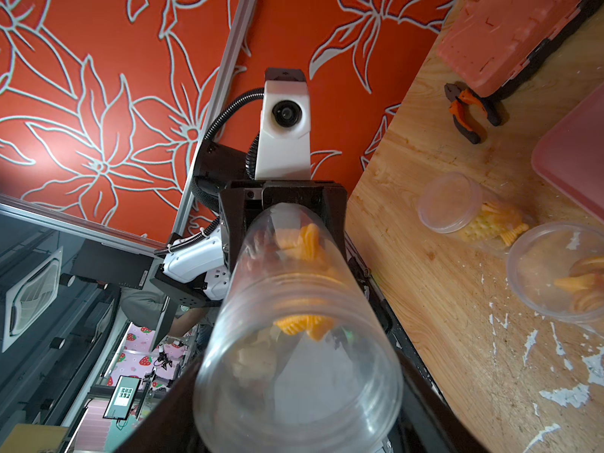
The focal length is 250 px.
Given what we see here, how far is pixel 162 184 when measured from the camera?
0.69m

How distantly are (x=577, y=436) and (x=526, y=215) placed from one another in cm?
20.7

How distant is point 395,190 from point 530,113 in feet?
0.83

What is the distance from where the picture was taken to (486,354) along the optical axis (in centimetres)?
30.9

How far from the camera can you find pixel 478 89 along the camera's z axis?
0.38m

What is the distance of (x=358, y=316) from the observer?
7.8cm

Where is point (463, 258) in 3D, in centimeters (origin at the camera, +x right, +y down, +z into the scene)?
(23.6, 4.3, 37.1)

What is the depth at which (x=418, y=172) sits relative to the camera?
0.51 meters

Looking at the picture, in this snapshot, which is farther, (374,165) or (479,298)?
(374,165)

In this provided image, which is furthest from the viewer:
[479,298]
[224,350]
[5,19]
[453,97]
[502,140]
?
[5,19]

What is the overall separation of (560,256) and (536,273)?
0.060 feet

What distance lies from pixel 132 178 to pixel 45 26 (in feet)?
1.05

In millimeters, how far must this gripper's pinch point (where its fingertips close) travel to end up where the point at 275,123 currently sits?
140

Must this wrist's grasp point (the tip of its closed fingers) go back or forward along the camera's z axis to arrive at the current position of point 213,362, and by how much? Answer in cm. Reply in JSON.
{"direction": "back", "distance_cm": 2.2}

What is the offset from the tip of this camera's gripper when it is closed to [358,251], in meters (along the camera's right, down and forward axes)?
(0.137, 0.007, 0.524)

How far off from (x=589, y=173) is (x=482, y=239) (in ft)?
0.39

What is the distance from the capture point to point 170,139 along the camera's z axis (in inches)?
25.28

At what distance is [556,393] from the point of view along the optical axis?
247mm

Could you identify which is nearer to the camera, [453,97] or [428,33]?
[453,97]

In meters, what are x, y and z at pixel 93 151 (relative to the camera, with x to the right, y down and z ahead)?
(-0.519, -0.174, 0.627)

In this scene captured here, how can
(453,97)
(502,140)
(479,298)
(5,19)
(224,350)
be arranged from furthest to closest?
(5,19) > (453,97) > (502,140) > (479,298) > (224,350)

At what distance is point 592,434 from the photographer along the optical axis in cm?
22.1

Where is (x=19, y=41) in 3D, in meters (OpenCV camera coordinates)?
(-0.587, -0.358, 0.516)

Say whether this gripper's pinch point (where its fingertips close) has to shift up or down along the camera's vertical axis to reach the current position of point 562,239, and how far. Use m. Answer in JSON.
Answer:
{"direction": "up", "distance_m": 0.040}

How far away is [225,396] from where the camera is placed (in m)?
0.08

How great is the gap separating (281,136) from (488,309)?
0.33 metres

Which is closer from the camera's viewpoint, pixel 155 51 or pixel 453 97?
pixel 453 97
